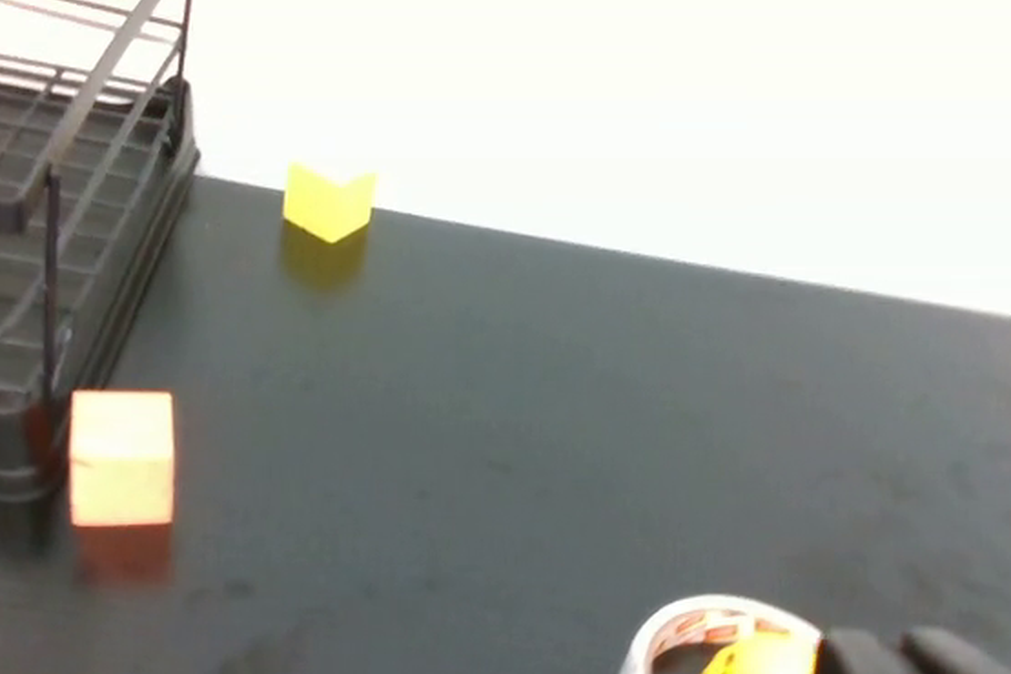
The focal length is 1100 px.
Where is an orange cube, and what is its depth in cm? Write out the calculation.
Position in the image: (121, 428)
Endpoints: (122, 390), (122, 578)
Apparent size = 578 - 390 = 188 px
True size ~ 7.1 cm
Depth = focal length * true size / apparent size = 1100 * 7.1 / 188 = 41.5 cm
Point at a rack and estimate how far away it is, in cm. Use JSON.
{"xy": [31, 177], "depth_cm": 35.3}
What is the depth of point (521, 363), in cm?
55.2
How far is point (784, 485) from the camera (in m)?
0.520
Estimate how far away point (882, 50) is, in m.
0.587
